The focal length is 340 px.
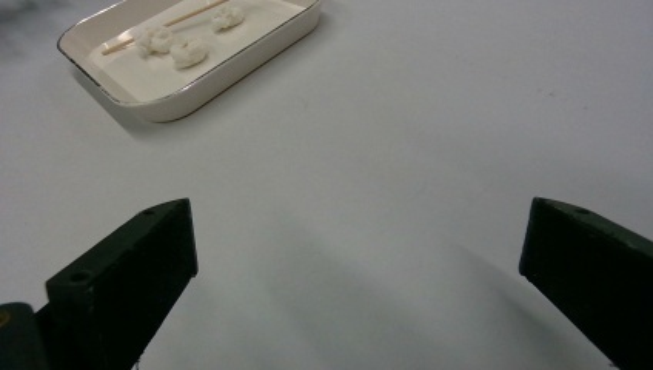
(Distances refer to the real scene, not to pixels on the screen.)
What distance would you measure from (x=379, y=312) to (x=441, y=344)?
20 mm

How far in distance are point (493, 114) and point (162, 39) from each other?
8.23 inches

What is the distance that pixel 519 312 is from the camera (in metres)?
0.101

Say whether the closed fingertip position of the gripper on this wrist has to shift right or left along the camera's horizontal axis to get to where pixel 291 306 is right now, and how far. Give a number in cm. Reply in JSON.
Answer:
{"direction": "left", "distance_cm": 2.0}

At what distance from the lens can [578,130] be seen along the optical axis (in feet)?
0.458

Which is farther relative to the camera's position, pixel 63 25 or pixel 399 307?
pixel 63 25

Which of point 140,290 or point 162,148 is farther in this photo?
point 162,148

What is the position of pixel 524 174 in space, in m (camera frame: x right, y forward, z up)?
(0.078, 0.130, 0.004)

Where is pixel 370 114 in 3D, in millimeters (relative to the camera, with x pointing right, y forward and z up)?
(22, 164, 34)

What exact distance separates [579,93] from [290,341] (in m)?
0.164

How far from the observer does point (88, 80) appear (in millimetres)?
228

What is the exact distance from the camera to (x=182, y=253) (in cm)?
8.3

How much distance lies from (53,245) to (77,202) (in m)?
0.023

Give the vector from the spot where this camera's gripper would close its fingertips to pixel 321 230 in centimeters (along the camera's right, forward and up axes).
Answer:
(-1.1, 1.6, -1.1)

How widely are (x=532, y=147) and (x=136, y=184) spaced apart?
7.00 inches

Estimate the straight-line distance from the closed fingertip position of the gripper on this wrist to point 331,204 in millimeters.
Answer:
24

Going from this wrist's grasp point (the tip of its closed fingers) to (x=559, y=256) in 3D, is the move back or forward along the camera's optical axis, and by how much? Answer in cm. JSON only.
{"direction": "back", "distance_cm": 3.7}

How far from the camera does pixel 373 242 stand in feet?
0.400

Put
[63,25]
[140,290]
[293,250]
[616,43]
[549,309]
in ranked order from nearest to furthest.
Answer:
[140,290] → [549,309] → [293,250] → [616,43] → [63,25]

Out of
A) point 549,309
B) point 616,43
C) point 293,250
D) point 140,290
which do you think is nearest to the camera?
point 140,290

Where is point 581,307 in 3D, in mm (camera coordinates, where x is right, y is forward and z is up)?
(55, 71, -26)

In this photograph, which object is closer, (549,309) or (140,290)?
(140,290)

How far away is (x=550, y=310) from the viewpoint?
0.327 ft

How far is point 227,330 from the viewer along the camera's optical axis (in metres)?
0.110

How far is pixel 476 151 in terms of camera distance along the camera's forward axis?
0.460 feet

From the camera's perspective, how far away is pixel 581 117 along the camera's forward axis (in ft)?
0.471
